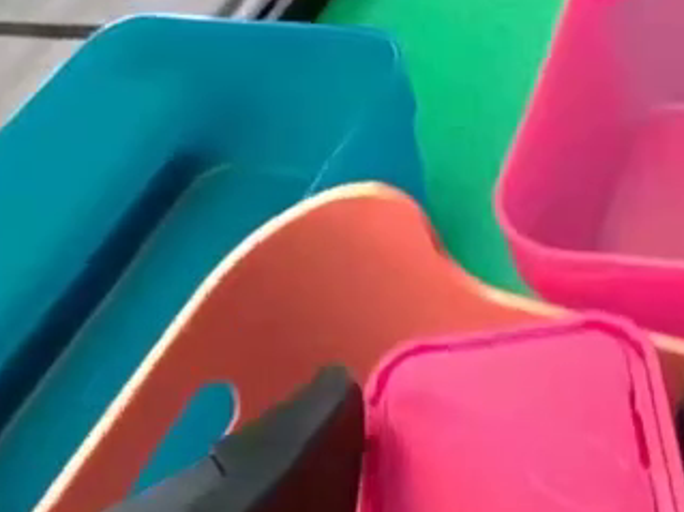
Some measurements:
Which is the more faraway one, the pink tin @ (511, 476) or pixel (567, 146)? pixel (567, 146)
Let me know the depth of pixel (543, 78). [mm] 174 millimeters
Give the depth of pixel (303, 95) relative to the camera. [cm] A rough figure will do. 25 centimeters
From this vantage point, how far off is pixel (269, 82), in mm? 254 millimeters
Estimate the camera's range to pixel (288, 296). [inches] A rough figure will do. 6 inches
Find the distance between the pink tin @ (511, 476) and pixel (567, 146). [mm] 114 millimeters
